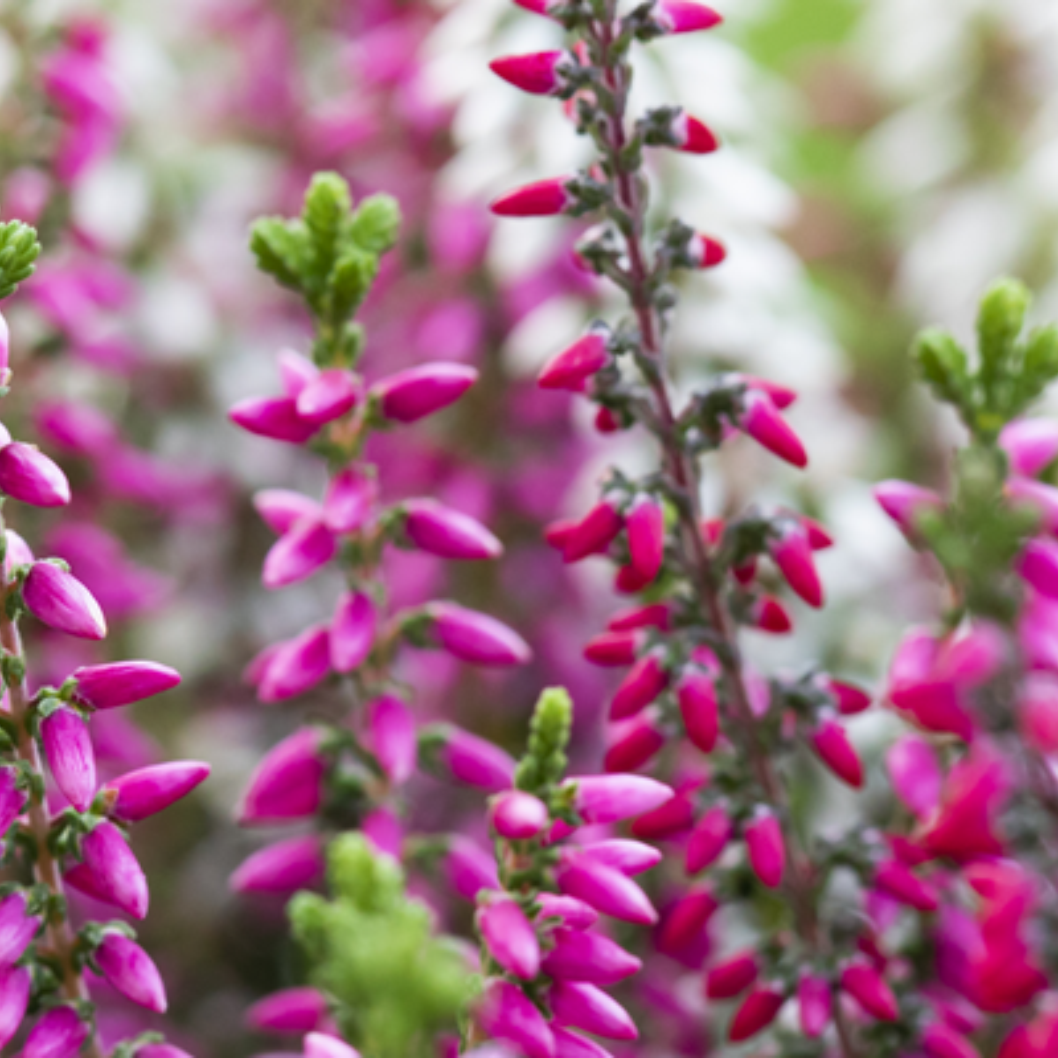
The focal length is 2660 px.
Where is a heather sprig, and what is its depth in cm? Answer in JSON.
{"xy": [355, 540], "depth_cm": 13.6}
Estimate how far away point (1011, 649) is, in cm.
13.5
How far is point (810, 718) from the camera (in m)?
0.13
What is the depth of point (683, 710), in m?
0.13
